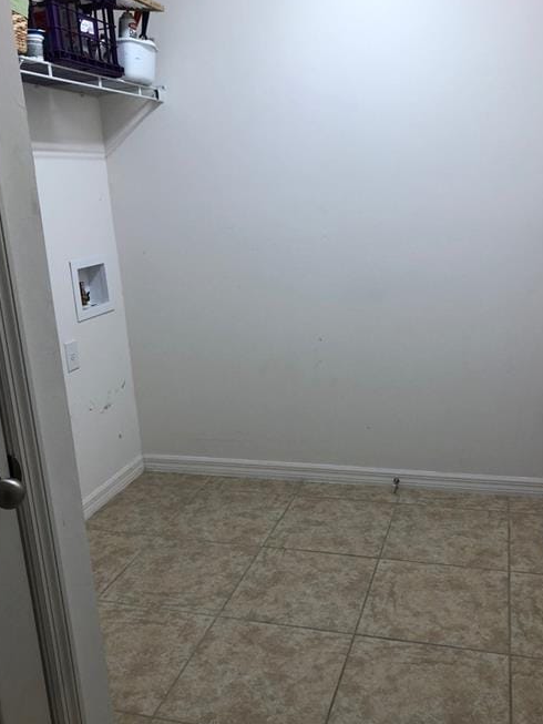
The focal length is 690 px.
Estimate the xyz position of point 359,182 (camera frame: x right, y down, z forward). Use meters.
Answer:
(0.37, -0.74, 2.88)

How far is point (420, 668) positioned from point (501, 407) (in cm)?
131

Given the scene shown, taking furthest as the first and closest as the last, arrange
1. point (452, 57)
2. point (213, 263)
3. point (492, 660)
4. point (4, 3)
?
point (213, 263), point (452, 57), point (492, 660), point (4, 3)

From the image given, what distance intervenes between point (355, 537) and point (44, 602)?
5.66 ft

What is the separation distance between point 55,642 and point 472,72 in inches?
96.1

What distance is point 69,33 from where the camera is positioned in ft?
8.08

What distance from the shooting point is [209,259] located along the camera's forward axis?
10.3ft

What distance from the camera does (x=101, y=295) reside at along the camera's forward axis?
313cm

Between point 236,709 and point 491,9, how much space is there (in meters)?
2.53

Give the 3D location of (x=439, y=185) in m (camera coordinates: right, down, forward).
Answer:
(0.68, -0.71, 2.79)

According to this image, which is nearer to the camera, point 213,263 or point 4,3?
point 4,3

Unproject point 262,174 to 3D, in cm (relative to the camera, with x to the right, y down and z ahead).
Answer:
(-4, -80, 298)

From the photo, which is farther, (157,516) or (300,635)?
(157,516)

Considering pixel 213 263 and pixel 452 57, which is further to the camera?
pixel 213 263

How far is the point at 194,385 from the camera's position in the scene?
3.32 m

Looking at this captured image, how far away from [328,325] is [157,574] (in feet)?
4.18

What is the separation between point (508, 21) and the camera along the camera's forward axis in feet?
8.45

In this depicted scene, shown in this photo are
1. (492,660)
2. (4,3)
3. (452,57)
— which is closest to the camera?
(4,3)

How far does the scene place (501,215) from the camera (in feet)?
9.00

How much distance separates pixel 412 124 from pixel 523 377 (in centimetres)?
112

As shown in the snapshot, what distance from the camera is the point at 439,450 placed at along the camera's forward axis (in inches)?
120

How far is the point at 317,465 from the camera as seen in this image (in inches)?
128

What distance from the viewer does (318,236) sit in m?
2.98
